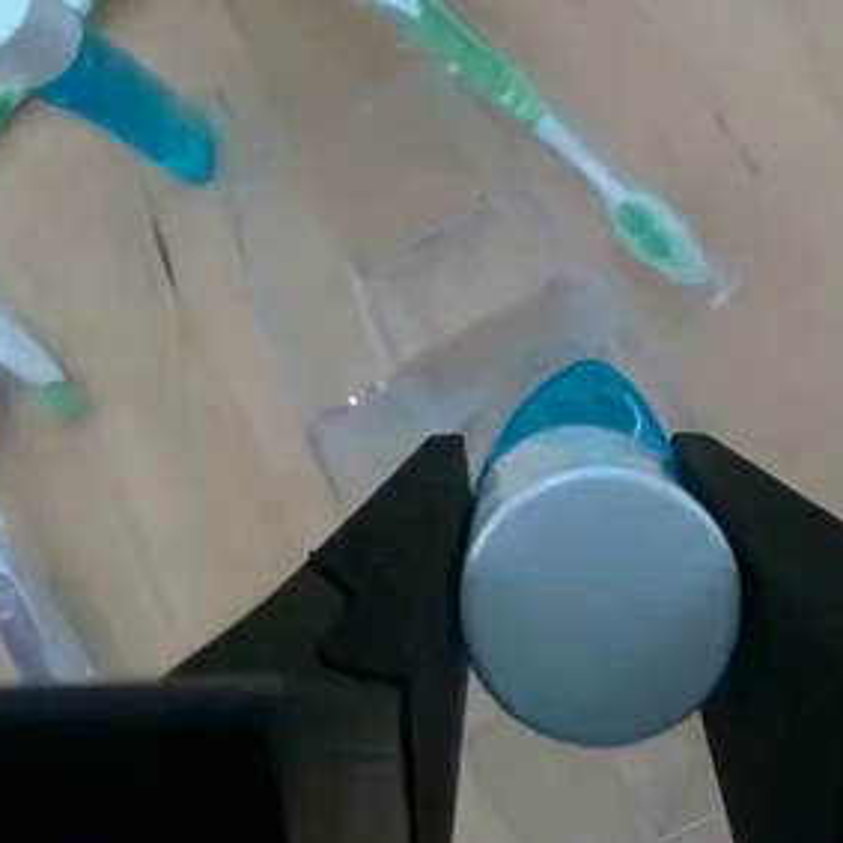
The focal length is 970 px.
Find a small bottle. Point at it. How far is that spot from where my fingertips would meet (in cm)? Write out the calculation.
Where the fingertips would meet: pixel (581, 480), depth: about 10.9 cm
Small bottle: pixel (10, 22), depth: about 21.5 cm
Forward = object depth - fingertip depth = 21.5 - 10.9 = 10.6 cm
Right of the fingertips: about -11.7 cm
Down from the fingertips: about -8.4 cm
Total distance = sqrt(forward^2 + right^2 + down^2) = sqrt(10.6^2 + (-11.7)^2 + (-8.4)^2) = 17.9 cm
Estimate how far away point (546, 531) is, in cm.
7.5
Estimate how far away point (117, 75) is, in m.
0.249
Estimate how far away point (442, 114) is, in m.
0.288
